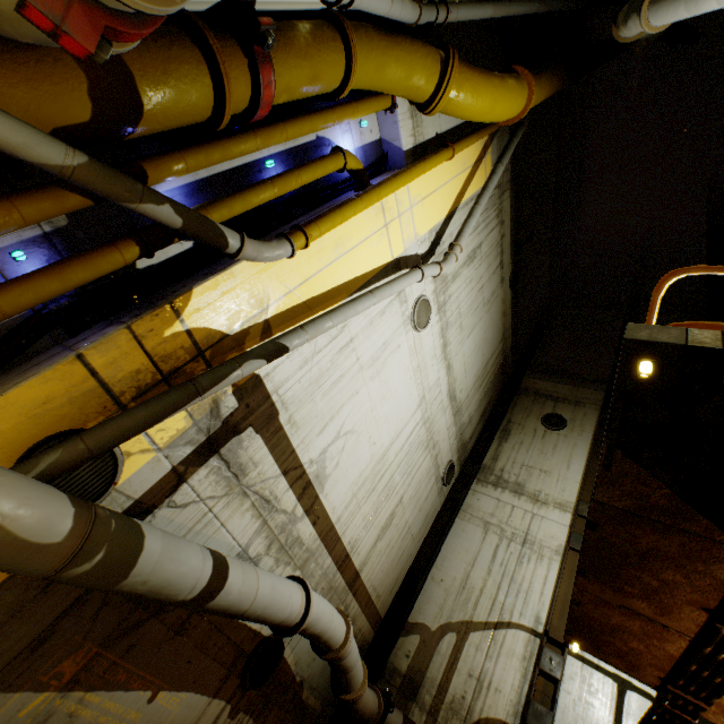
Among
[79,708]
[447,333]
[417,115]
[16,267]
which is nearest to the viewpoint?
[16,267]

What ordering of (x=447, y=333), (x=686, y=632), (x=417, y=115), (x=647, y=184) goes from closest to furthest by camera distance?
(x=686, y=632)
(x=417, y=115)
(x=447, y=333)
(x=647, y=184)

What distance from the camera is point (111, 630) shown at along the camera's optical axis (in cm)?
382

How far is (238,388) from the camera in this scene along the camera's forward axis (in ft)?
15.0

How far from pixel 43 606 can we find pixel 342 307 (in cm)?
442

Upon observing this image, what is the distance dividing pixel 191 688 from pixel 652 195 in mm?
31714

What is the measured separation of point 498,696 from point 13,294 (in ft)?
35.2

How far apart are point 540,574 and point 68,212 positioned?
1166 centimetres

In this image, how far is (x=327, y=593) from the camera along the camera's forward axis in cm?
700

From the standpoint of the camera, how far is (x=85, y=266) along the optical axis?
3148 mm

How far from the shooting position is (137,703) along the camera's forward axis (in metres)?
4.20

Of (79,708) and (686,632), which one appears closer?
(79,708)

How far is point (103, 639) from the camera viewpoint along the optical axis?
12.4 feet

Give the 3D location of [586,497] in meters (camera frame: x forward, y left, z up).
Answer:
(10.62, -6.59, -3.96)

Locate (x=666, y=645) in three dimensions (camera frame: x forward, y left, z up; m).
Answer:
(4.49, -3.78, -3.51)

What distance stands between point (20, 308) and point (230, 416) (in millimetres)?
2270

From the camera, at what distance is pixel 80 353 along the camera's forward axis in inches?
126

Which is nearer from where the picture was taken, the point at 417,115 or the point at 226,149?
the point at 226,149

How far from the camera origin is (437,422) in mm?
9914

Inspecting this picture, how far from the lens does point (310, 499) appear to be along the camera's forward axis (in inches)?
240

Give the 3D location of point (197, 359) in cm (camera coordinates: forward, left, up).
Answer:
(407, 185, 3)

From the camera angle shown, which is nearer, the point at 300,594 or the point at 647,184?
the point at 300,594

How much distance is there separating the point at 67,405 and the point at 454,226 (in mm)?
8172
